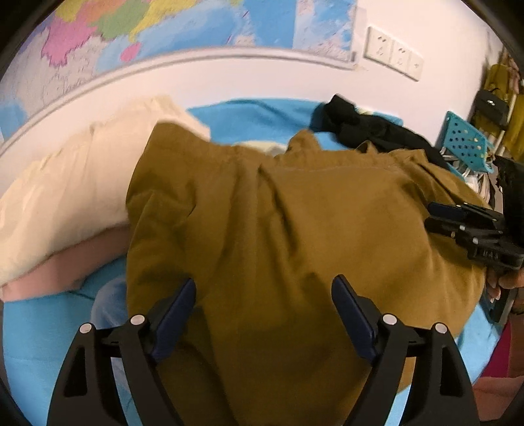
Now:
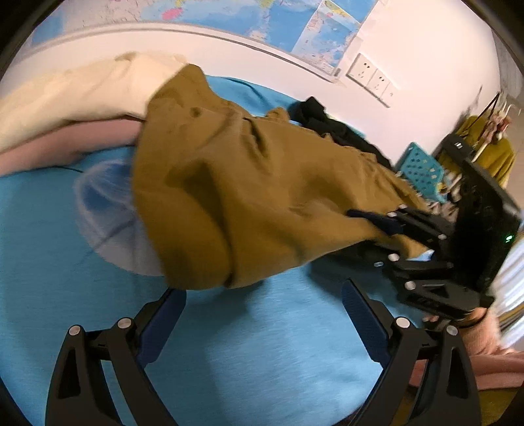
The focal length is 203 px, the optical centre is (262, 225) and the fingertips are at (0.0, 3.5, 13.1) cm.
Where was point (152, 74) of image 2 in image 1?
[119, 156]
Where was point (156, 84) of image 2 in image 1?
[127, 169]
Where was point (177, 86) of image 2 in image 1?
[154, 165]
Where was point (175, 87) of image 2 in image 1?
[152, 168]
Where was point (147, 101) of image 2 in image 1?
[124, 201]
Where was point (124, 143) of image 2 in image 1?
[119, 254]
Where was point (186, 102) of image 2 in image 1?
[174, 180]
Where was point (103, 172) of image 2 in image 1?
[112, 297]
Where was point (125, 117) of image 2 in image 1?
[107, 231]
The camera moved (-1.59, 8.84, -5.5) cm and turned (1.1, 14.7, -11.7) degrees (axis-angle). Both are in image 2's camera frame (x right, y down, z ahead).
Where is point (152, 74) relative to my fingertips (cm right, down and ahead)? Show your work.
Match in image 1: (119, 156)
Lens distortion: too large to triangulate
Depth ≈ 16.1 cm
Right of the camera ≈ -12.9 cm
Down from the camera ≈ -17.6 cm
From the fingertips = (right, down, depth) - fingertips = (-12.9, -17.6, 16.1) - (0.0, 3.5, 13.1) = (-12.9, -21.1, 3.0) cm
Between the fingers? no
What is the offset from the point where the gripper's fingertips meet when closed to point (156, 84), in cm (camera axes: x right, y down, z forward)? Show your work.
Match in image 1: (127, 169)
Lens distortion: too large to triangulate
Depth ≈ 16.4 cm
Right of the camera ≈ -12.0 cm
Down from the camera ≈ -16.0 cm
From the fingertips = (right, down, depth) - fingertips = (-12.0, -16.0, 16.4) - (0.0, 3.5, 13.1) = (-12.0, -19.5, 3.3) cm
Between the fingers? no
